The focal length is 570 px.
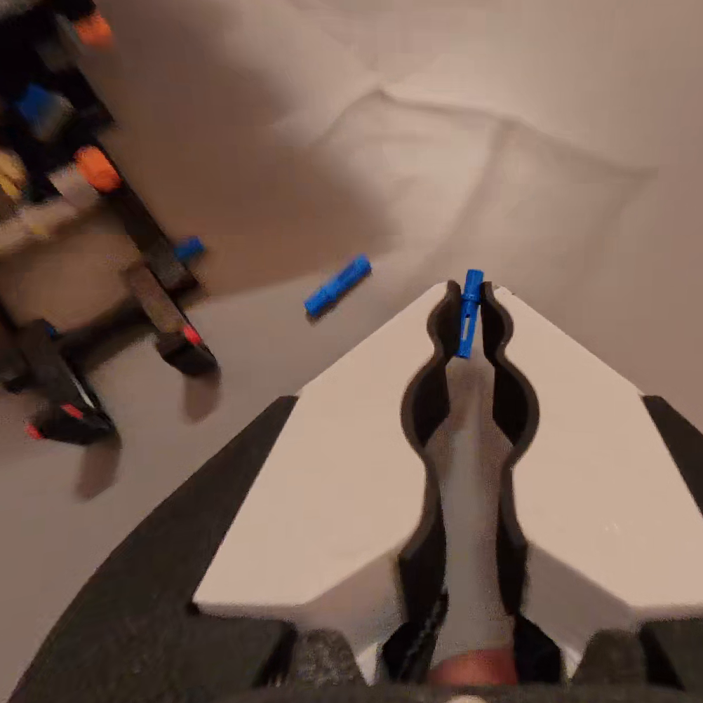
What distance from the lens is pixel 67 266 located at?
198mm

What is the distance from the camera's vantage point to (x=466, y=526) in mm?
161

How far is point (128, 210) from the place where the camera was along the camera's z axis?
0.19 m

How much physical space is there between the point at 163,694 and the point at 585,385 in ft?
0.23

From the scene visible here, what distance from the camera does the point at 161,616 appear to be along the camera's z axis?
6.9cm

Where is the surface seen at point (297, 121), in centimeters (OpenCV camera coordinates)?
(-1.5, -7.8, 19.8)

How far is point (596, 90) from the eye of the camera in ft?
0.60

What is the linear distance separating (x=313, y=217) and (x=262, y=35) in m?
0.07

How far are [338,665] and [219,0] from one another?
0.22m

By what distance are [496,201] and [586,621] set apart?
145mm

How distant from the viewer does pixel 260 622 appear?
0.217 feet

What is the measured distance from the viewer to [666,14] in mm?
185

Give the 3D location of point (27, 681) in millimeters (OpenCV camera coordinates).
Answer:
(-31, 33, 65)

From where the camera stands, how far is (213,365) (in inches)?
7.04

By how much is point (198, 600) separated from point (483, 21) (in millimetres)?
204

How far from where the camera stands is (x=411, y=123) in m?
0.19

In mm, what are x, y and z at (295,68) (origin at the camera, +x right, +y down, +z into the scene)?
(-17, -98, 202)
